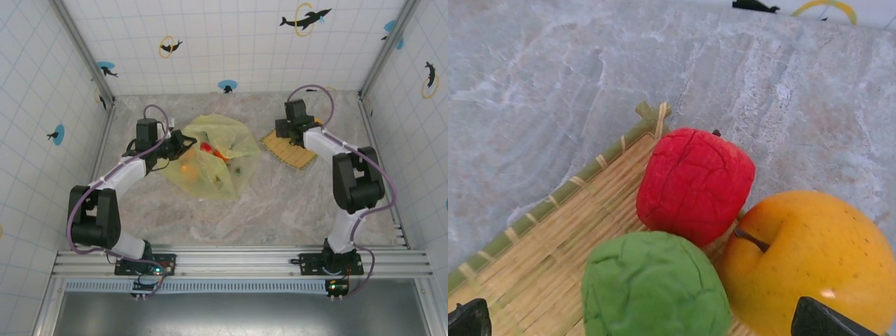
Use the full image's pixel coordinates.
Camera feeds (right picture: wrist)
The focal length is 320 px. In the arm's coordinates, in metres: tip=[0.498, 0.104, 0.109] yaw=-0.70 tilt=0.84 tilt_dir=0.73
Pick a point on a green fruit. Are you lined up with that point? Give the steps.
Green fruit: pixel (653, 300)
Going straight down, the gripper lands at: (629, 317)
Error right in the image ~ 0.009 m
Error up in the image ~ 0.006 m
Image right, in the arm's axes = (cos(yaw), sin(yaw)) = (cos(-0.70), sin(-0.70)) = (0.765, -0.644)
Image up, in the arm's axes = (-sin(yaw), cos(yaw)) = (0.644, 0.765)
Move = error right * image right + error up * image up = 0.009 * (0.765, -0.644) + 0.006 * (0.644, 0.765) = (0.011, -0.001) m
Target = tip + move = (0.498, 0.104) + (0.011, -0.001) = (0.509, 0.103) m
Distance to move = sqrt(0.011**2 + (-0.001)**2) = 0.011 m
Lined up (within 0.02 m)? 0.011 < 0.02, so yes
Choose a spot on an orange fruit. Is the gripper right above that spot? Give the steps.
Orange fruit: pixel (810, 263)
Going straight down, the gripper lands at: (629, 317)
Error right in the image ~ 0.074 m
Error up in the image ~ 0.021 m
Image right, in the arm's axes = (cos(yaw), sin(yaw)) = (cos(-0.70), sin(-0.70)) = (0.765, -0.644)
Image up, in the arm's axes = (-sin(yaw), cos(yaw)) = (0.644, 0.765)
Move = error right * image right + error up * image up = 0.074 * (0.765, -0.644) + 0.021 * (0.644, 0.765) = (0.070, -0.032) m
Target = tip + move = (0.498, 0.104) + (0.070, -0.032) = (0.568, 0.072) m
Distance to move = sqrt(0.070**2 + (-0.032)**2) = 0.077 m
Lined up (within 0.02 m)? 0.077 >= 0.02, so no
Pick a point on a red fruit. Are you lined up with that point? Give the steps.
Red fruit: pixel (695, 185)
Going straight down, the gripper lands at: (629, 317)
Error right in the image ~ 0.031 m
Error up in the image ~ 0.059 m
Image right, in the arm's axes = (cos(yaw), sin(yaw)) = (cos(-0.70), sin(-0.70)) = (0.765, -0.644)
Image up, in the arm's axes = (-sin(yaw), cos(yaw)) = (0.644, 0.765)
Move = error right * image right + error up * image up = 0.031 * (0.765, -0.644) + 0.059 * (0.644, 0.765) = (0.062, 0.025) m
Target = tip + move = (0.498, 0.104) + (0.062, 0.025) = (0.560, 0.129) m
Distance to move = sqrt(0.062**2 + 0.025**2) = 0.067 m
Lined up (within 0.02 m)? 0.067 >= 0.02, so no
